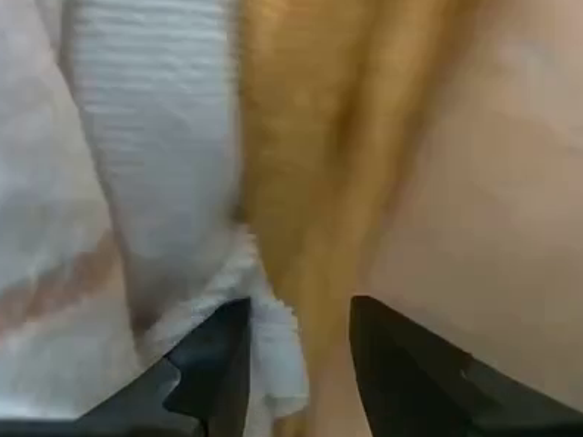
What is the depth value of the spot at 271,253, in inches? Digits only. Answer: 4.1
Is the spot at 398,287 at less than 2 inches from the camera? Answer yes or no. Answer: no
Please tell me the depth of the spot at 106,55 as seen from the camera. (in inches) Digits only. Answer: 3.2
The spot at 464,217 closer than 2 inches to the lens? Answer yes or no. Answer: no
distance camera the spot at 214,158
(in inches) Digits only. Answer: 3.6
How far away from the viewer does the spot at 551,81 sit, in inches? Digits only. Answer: 3.2
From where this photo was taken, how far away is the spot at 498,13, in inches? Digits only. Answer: 3.3
